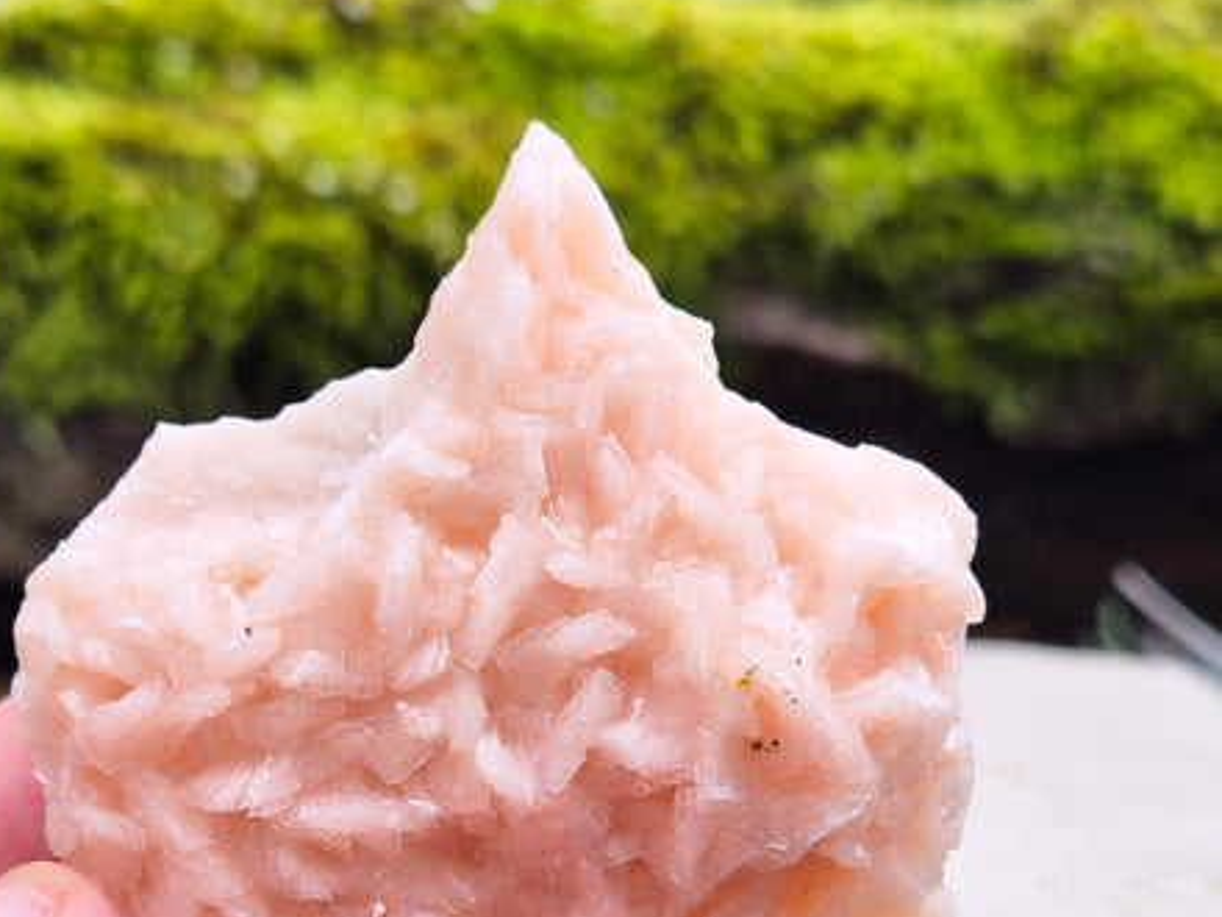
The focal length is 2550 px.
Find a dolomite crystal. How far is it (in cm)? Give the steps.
Location: (523, 693)
Endpoints: (23, 618), (965, 759)
Apparent size = √((965 − 23)² + (759 − 618)²) = 952 px
True size ≈ 6.9 cm
Depth = focal length × true size / apparent size = 2550 × 6.9 / 952 = 18.5 cm
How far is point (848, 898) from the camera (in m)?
0.186
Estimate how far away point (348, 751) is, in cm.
18.5
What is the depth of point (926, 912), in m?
0.189
